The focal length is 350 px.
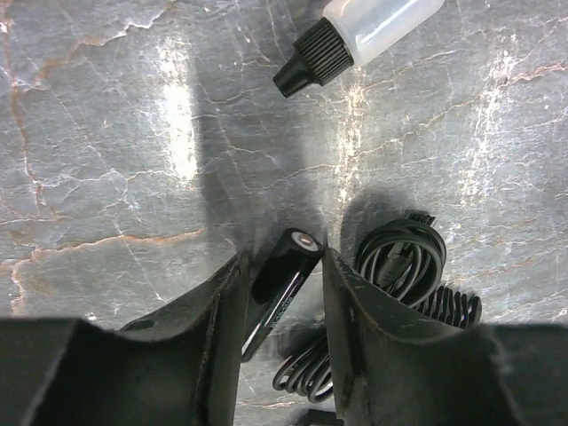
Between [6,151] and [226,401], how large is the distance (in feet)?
0.370

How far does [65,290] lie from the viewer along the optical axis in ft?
0.492

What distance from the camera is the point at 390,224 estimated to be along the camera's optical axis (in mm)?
141

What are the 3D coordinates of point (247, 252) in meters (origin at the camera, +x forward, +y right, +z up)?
(0.150, -0.018, -0.016)

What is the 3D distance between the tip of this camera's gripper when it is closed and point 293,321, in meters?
0.041

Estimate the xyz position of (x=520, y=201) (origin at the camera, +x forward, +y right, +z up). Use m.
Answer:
(0.152, 0.102, 0.005)

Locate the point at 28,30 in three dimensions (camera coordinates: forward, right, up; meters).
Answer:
(0.105, -0.079, 0.056)

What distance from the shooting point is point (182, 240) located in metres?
0.144

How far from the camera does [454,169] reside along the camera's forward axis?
0.141 metres

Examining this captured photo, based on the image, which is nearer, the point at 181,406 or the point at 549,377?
the point at 549,377

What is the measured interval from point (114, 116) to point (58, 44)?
2.5 centimetres

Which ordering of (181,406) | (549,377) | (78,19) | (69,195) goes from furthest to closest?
(69,195), (78,19), (181,406), (549,377)

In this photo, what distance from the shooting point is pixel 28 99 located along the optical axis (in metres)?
0.113

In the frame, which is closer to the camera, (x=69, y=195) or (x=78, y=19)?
(x=78, y=19)

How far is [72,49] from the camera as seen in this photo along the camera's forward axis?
10.8cm

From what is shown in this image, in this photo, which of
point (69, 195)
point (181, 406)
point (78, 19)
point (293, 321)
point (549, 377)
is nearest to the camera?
point (549, 377)

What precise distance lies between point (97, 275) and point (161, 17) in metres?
0.106

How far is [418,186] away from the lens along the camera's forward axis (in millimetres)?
143

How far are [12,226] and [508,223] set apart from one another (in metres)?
0.208

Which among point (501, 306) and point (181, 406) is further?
point (501, 306)

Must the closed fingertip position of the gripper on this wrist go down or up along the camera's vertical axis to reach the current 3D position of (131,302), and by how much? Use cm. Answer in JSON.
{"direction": "down", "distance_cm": 2.1}

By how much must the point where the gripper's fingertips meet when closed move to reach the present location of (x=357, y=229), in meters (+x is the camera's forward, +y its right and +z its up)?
(0.000, 0.031, 0.012)

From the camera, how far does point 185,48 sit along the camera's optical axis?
0.364 feet

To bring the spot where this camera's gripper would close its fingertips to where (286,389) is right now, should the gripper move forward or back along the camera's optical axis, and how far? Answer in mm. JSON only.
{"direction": "forward", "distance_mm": 26}

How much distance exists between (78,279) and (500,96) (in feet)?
0.606

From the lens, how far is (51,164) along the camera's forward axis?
4.88 inches

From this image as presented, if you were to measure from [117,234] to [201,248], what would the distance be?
0.033 meters
